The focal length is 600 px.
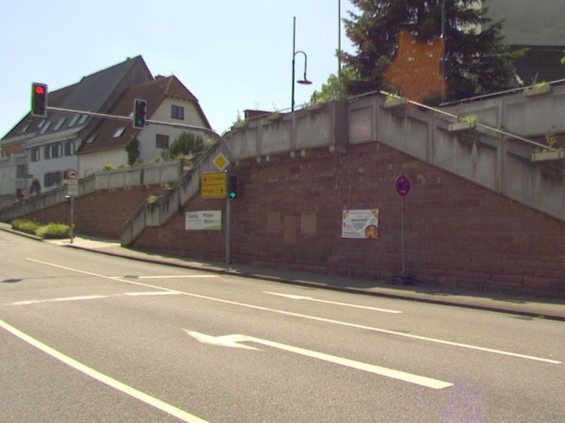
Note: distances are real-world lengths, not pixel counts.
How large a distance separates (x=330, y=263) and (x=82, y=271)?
9294mm

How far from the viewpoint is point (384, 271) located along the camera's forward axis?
17.1 meters

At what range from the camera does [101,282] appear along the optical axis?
18.3 meters

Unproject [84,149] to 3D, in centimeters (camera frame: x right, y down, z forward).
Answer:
(-1807, -565, 5950)

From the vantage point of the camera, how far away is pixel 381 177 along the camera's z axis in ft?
56.9

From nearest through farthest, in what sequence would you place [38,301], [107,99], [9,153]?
[38,301] → [107,99] → [9,153]

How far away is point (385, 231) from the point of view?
17143 mm

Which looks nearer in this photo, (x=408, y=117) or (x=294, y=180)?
(x=408, y=117)

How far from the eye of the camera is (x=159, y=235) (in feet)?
101

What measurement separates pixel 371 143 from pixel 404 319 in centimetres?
795

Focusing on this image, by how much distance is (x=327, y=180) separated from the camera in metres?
19.5

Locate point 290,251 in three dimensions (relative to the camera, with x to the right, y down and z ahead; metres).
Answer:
(0.33, 1.37, 21.17)

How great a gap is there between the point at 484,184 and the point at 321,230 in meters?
6.88

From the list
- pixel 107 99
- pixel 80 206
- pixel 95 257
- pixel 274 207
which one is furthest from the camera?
pixel 107 99

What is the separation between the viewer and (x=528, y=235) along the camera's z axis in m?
13.1

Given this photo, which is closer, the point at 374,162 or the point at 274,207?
the point at 374,162

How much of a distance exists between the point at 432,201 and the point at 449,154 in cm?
136

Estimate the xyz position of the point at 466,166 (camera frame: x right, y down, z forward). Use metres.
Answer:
(4.58, -1.08, 14.54)

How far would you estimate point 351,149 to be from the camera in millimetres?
18559

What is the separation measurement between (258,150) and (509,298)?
11.2m

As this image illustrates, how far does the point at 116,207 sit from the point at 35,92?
23.1 meters

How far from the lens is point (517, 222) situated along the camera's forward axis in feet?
44.0

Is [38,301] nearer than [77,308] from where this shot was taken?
No
